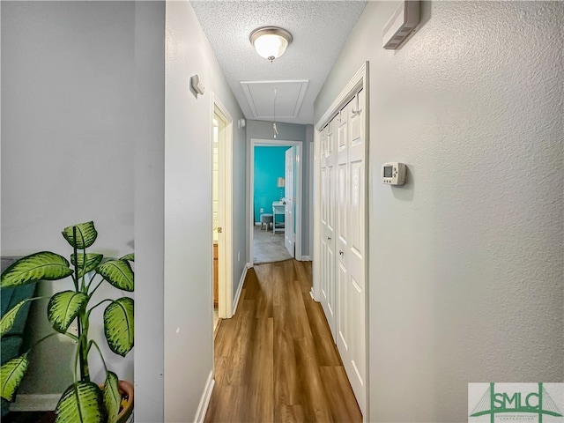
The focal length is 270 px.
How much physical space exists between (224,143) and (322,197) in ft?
3.91

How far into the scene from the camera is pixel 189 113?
138 cm

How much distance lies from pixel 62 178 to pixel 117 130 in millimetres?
335

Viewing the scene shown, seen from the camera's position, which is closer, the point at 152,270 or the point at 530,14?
the point at 530,14

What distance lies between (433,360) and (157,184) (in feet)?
3.81

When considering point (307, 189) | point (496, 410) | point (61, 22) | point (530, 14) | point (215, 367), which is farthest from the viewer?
point (307, 189)

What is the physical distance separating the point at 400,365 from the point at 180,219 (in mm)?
1140

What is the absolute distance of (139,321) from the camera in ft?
3.56

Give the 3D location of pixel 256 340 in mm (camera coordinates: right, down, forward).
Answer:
(-229, 1138, 2357)

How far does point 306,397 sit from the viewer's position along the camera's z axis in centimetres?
173

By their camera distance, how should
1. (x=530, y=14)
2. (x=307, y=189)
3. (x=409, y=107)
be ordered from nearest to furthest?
(x=530, y=14)
(x=409, y=107)
(x=307, y=189)

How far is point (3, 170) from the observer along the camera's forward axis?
1208 mm

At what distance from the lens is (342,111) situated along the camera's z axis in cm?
200

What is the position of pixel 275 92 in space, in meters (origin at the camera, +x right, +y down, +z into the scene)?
(-0.07, -1.26, 2.84)

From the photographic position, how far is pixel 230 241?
108 inches

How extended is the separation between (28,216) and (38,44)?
2.54 ft

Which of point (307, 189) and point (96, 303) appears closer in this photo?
point (96, 303)

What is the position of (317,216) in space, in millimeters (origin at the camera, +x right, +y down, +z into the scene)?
(415, 56, 3113)

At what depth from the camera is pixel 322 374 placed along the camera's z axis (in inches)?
76.3

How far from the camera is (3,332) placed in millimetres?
1140

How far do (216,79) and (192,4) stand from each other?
0.61m

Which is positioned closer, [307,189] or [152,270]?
[152,270]

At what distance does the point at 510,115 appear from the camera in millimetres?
576
